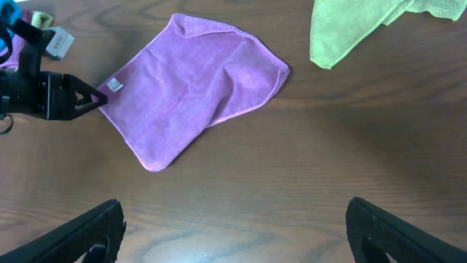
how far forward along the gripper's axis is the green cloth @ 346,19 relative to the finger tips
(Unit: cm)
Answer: 34.2
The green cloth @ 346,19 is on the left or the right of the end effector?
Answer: right
